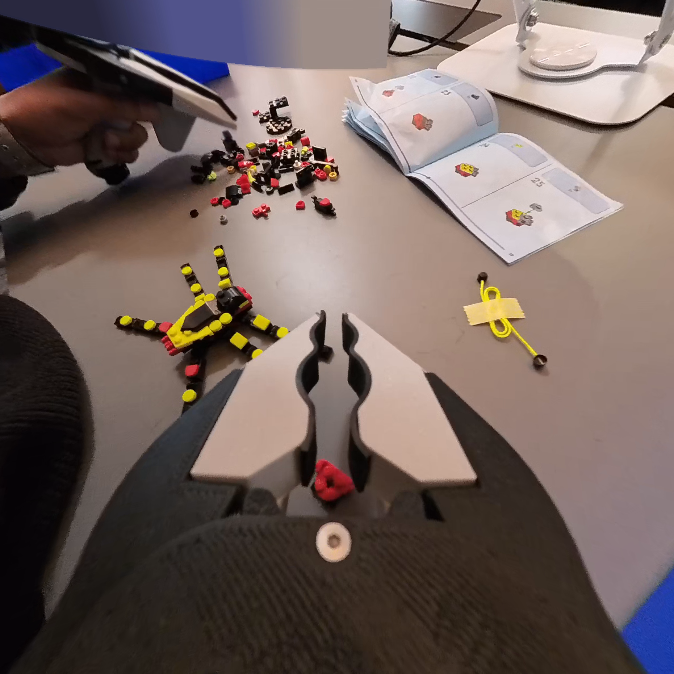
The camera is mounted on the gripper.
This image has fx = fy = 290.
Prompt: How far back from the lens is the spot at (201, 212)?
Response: about 29.1 centimeters

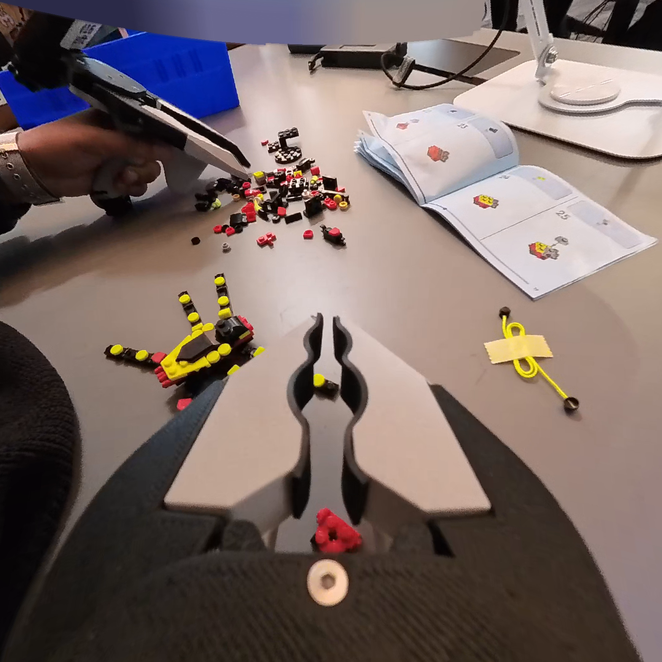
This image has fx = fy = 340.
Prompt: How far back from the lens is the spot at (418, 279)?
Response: about 25.1 centimeters

